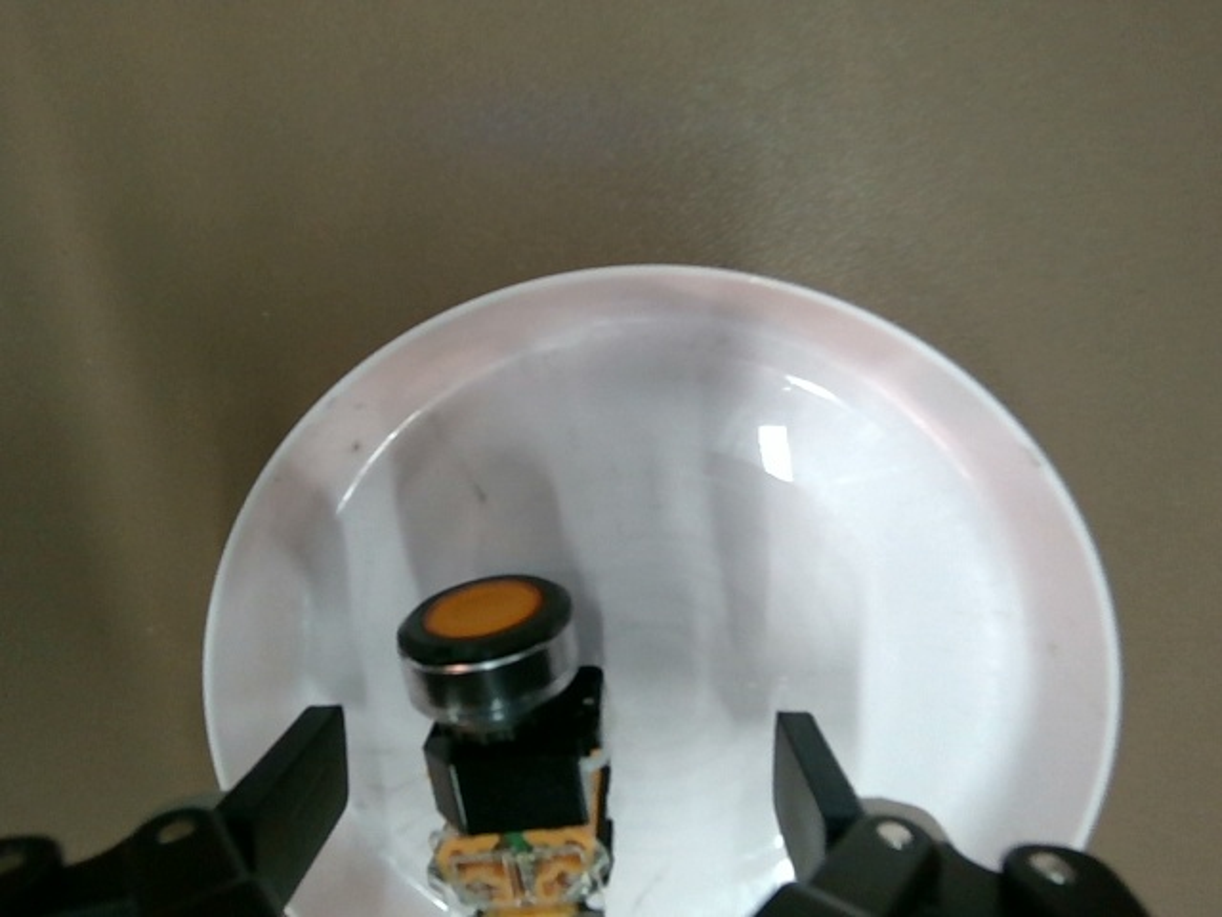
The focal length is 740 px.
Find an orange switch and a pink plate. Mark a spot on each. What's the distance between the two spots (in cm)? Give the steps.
Orange switch: at (499, 736), depth ≈ 13.9 cm
Pink plate: at (860, 495), depth ≈ 15.2 cm
Gap across the image ≈ 8.5 cm
Depth gap = 15.2 - 13.9 = 1.3 cm
Distance = √(gap across the image² + depth gap²) = √(8.5² + 1.3²) = 8.6 cm
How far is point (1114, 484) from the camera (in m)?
0.153
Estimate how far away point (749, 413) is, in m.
0.149
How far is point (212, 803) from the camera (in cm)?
16.8
